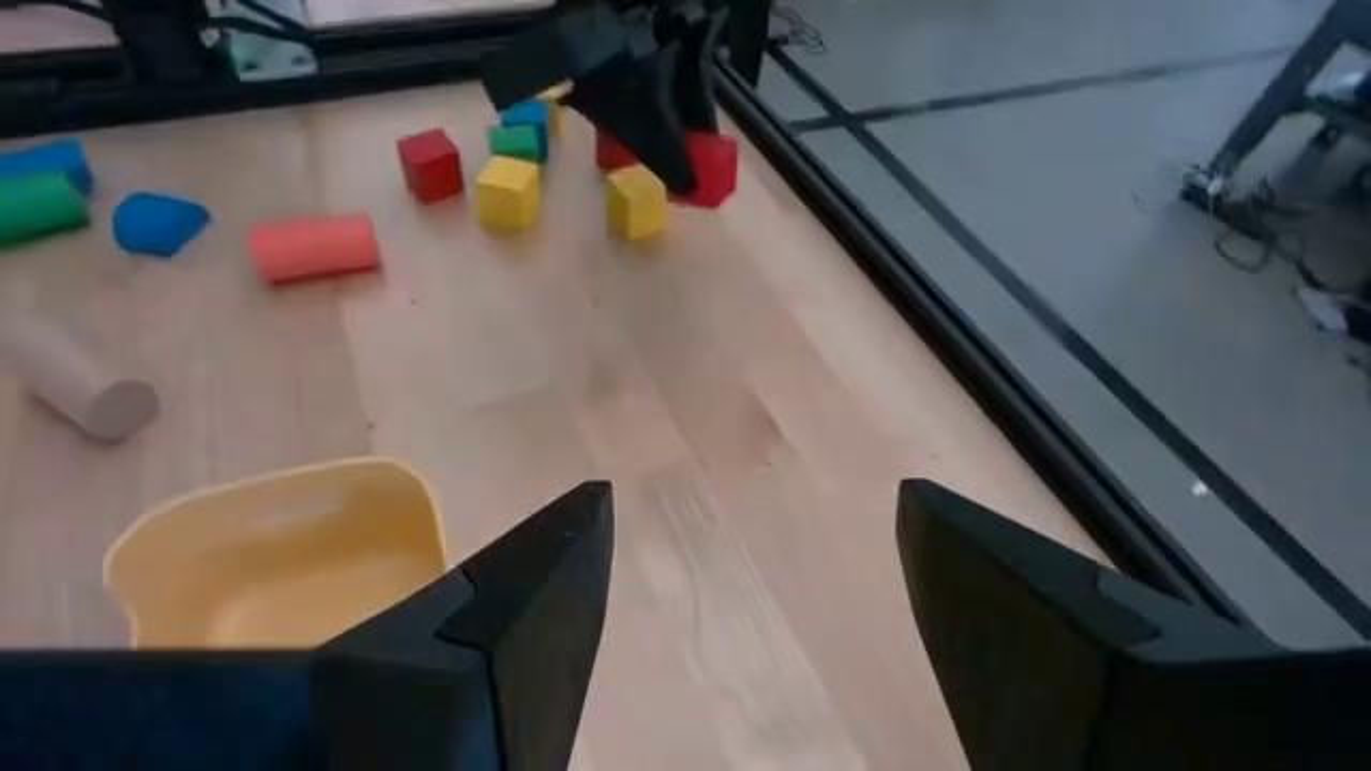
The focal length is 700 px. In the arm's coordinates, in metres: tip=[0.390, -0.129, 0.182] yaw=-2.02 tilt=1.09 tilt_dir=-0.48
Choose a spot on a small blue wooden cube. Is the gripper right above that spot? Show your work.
Small blue wooden cube: at (159, 221)
Spot straight below the gripper: below the picture
Offset right in the picture ~ -0.297 m
Offset up in the picture ~ 0.260 m
Picture right, in the arm's axes = (cos(yaw), sin(yaw)) = (cos(-2.02), sin(-2.02)) = (-0.434, -0.901)
Picture up, in the arm's axes = (-sin(yaw), cos(yaw)) = (0.901, -0.434)
Move = offset right * picture right + offset up * picture up = -0.297 * (-0.434, -0.901) + 0.260 * (0.901, -0.434) = (0.363, 0.155) m
Target = tip + move = (0.390, -0.129) + (0.363, 0.155) = (0.753, 0.026) m
Distance to move = sqrt(0.363**2 + 0.155**2) = 0.395 m
Lined up (within 0.02 m)? 0.395 >= 0.02, so no
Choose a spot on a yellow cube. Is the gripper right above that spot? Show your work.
Yellow cube: at (506, 183)
Spot straight below the gripper: below the picture
Offset right in the picture ~ -0.114 m
Offset up in the picture ~ 0.305 m
Picture right, in the arm's axes = (cos(yaw), sin(yaw)) = (cos(-2.02), sin(-2.02)) = (-0.434, -0.901)
Picture up, in the arm's axes = (-sin(yaw), cos(yaw)) = (0.901, -0.434)
Move = offset right * picture right + offset up * picture up = -0.114 * (-0.434, -0.901) + 0.305 * (0.901, -0.434) = (0.324, -0.030) m
Target = tip + move = (0.390, -0.129) + (0.324, -0.030) = (0.714, -0.159) m
Distance to move = sqrt(0.324**2 + (-0.030)**2) = 0.325 m
Lined up (within 0.02 m)? 0.325 >= 0.02, so no
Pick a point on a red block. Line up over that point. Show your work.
Red block: at (431, 159)
Spot straight below the gripper: below the picture
Offset right in the picture ~ -0.162 m
Offset up in the picture ~ 0.322 m
Picture right, in the arm's axes = (cos(yaw), sin(yaw)) = (cos(-2.02), sin(-2.02)) = (-0.434, -0.901)
Picture up, in the arm's axes = (-sin(yaw), cos(yaw)) = (0.901, -0.434)
Move = offset right * picture right + offset up * picture up = -0.162 * (-0.434, -0.901) + 0.322 * (0.901, -0.434) = (0.360, 0.006) m
Target = tip + move = (0.390, -0.129) + (0.360, 0.006) = (0.750, -0.123) m
Distance to move = sqrt(0.360**2 + 0.006**2) = 0.360 m
Lined up already (within 0.02 m)? 0.360 >= 0.02, so no
